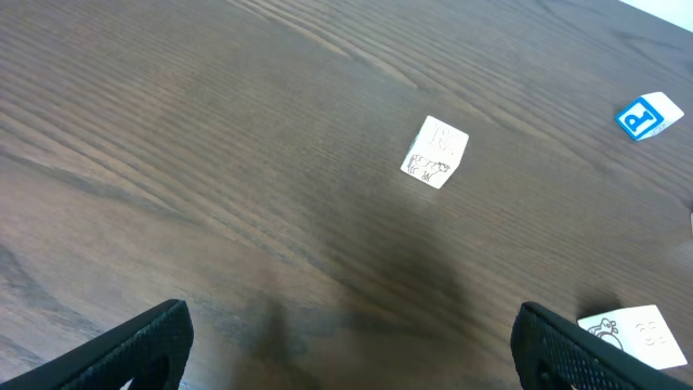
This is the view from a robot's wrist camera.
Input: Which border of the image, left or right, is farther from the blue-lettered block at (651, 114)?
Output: Left
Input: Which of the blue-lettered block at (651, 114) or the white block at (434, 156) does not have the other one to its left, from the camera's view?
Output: The white block
